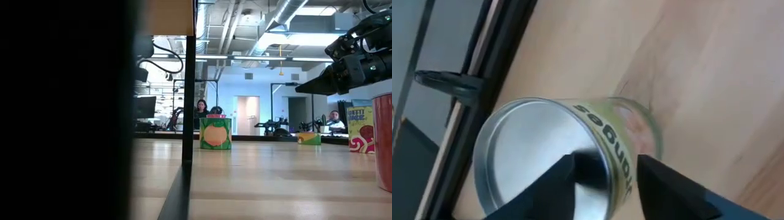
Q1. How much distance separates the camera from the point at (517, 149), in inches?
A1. 4.6

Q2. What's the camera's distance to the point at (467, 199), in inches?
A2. 10.5

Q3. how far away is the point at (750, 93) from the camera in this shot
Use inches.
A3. 6.3

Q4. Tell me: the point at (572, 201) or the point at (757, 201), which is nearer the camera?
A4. point at (572, 201)

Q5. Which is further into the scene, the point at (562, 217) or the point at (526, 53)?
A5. point at (526, 53)

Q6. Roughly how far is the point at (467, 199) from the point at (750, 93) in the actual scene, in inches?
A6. 10.2

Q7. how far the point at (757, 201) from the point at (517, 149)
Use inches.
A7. 5.6

